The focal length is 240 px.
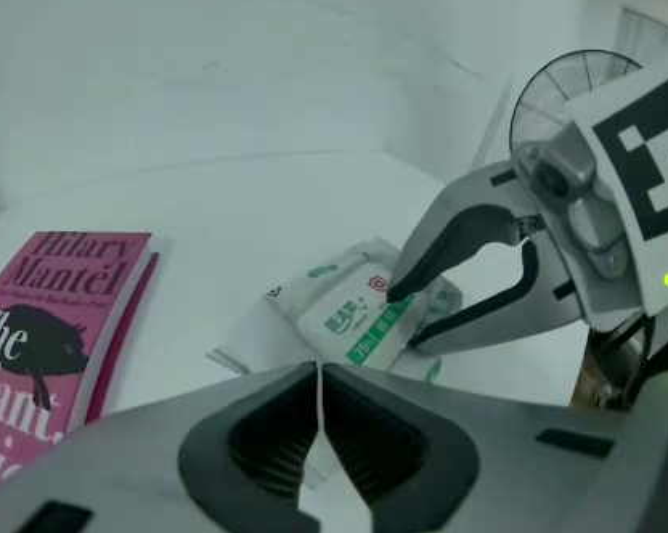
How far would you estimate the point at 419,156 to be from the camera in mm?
757

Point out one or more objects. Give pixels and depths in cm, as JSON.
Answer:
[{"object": "pack", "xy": [350, 312], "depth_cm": 17.3}]

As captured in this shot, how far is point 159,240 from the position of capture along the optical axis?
235mm

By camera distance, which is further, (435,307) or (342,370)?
(435,307)

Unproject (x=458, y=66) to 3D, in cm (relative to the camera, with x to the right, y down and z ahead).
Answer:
(40.4, -61.1, 56.8)

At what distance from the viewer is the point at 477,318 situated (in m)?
0.129

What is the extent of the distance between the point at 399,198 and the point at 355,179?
0.302 feet

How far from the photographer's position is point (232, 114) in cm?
37.0

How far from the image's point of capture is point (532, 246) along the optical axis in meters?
0.113

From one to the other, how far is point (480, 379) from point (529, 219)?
0.467 ft

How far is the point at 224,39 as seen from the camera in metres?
0.271

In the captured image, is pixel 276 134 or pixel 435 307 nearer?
pixel 435 307

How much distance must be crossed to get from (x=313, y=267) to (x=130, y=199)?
0.950 feet

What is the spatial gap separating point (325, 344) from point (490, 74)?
1.100 meters

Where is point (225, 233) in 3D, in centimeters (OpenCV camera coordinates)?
(-12.7, -3.7, 26.5)

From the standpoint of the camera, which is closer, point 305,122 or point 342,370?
point 342,370

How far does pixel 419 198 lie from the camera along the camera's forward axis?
0.429 m

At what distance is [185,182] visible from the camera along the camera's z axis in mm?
334
